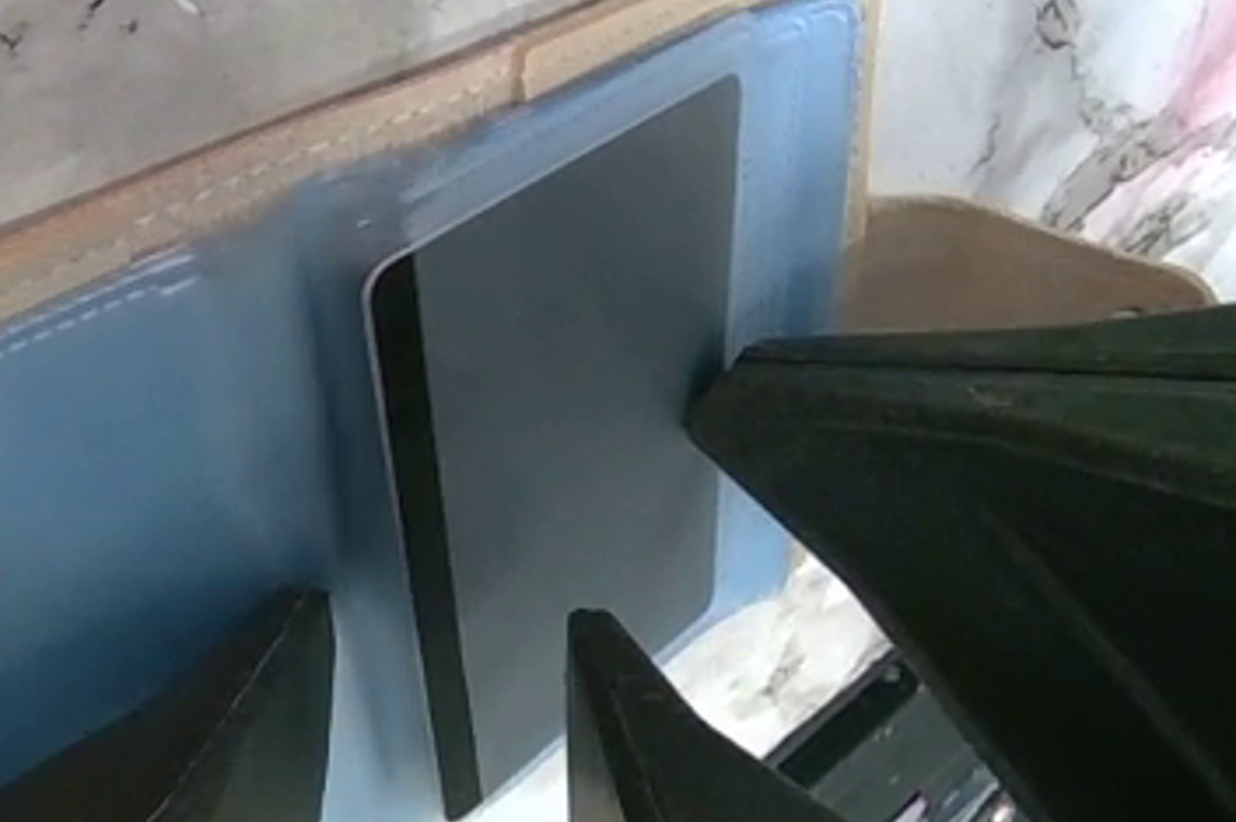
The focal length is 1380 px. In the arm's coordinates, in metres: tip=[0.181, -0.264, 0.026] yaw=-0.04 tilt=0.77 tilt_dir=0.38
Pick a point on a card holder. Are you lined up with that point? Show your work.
Card holder: at (36, 522)
Spot straight below the gripper: (388, 609)
Offset right in the picture: about -0.036 m
Offset up in the picture: about 0.031 m
Picture right, in the arm's axes = (cos(yaw), sin(yaw)) = (cos(-0.04), sin(-0.04)) = (0.999, -0.040)
Picture up, in the arm's axes = (-sin(yaw), cos(yaw)) = (0.040, 0.999)
Move = offset right * picture right + offset up * picture up = -0.036 * (0.999, -0.040) + 0.031 * (0.040, 0.999) = (-0.035, 0.032) m
New position = tip + move = (0.181, -0.264) + (-0.035, 0.032) = (0.146, -0.232) m
Length of the move = sqrt((-0.035)^2 + 0.032^2) = 0.047 m
Lined up (within 0.02 m)? 0.047 >= 0.02, so no
